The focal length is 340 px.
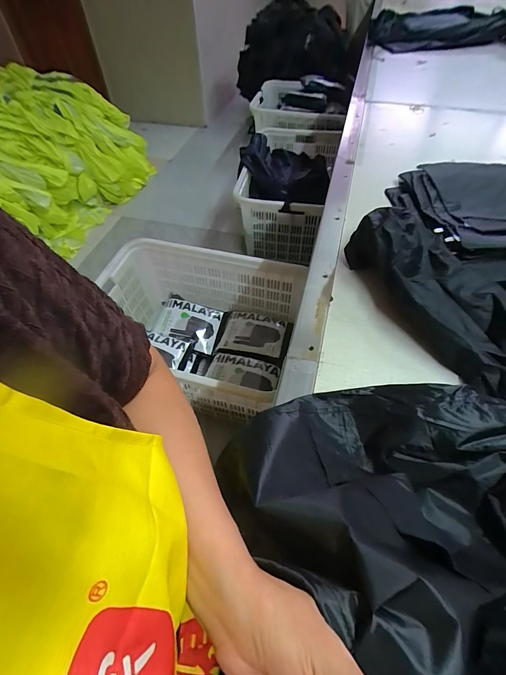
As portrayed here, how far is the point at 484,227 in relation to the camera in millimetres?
677

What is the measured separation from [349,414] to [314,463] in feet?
0.308

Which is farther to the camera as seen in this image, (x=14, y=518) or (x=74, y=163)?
(x=74, y=163)

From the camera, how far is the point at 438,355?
1.689ft

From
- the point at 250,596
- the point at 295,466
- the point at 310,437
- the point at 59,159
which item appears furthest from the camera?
the point at 59,159

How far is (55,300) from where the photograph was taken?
0.629 ft

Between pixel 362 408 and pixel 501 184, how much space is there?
70.2cm

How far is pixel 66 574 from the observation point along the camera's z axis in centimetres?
14.5

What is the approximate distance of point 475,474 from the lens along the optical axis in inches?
14.67

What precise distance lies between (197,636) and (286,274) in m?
1.120

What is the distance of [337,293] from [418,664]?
50.9cm

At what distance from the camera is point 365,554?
23.5 centimetres

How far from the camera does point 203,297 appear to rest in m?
1.479

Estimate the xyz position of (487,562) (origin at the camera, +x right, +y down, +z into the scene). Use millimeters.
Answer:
(230, 220, 328)

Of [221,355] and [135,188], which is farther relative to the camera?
[135,188]

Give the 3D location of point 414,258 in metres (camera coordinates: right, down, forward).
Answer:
(0.271, -0.134, 0.563)

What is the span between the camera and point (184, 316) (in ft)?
4.592

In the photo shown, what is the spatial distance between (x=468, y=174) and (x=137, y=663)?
103.3cm

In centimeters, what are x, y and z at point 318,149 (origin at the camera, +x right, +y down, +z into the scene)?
(40.0, -114.5, 203.6)

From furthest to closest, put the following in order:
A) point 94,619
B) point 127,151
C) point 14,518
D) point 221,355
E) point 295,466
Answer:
point 127,151 → point 221,355 → point 295,466 → point 94,619 → point 14,518

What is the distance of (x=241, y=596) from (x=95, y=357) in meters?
0.177

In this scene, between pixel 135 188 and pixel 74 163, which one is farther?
pixel 135 188

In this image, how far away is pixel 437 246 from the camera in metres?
0.591
